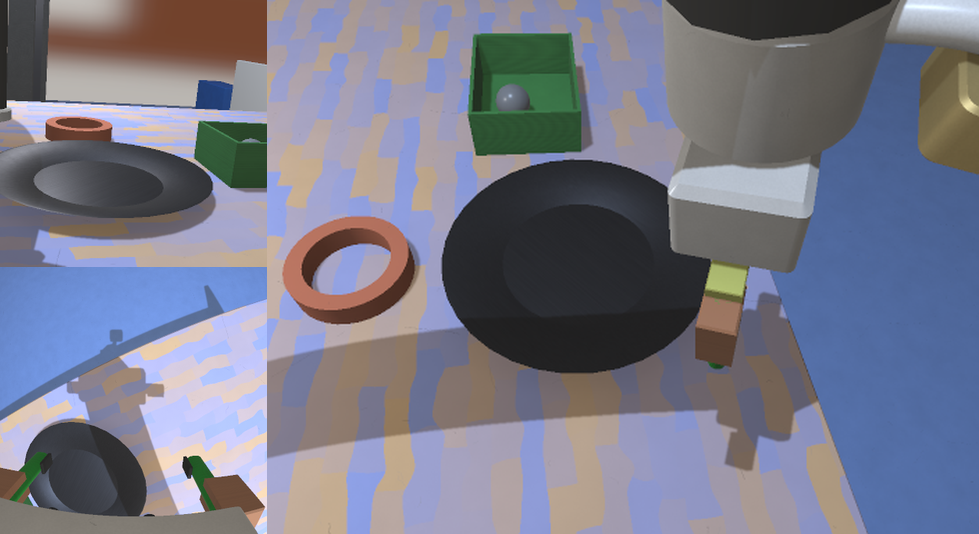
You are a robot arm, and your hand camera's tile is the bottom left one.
### What's the depth of the plate at 87,472 in this frame?
Close to 33.2cm.

### am i right that pixel 34,367 is further from camera than pixel 78,508
Yep.

### So how far is pixel 239,274 from the plate at 87,472?
About 133.2cm, straight-line.

### Tell me: pixel 239,274 or pixel 182,348, which is nearer the camera?
Going with pixel 182,348.

### What's the spatial distance between pixel 34,367 and pixel 182,348?
Close to 103.6cm.

### Pixel 211,388 — depth?
Maybe 30.5cm.

### How far is pixel 95,420 from me, looking through this camera?
Its depth is about 32.9cm.

### Where along the depth axis is pixel 241,384, counting from the camera?
It's about 29.9cm away.

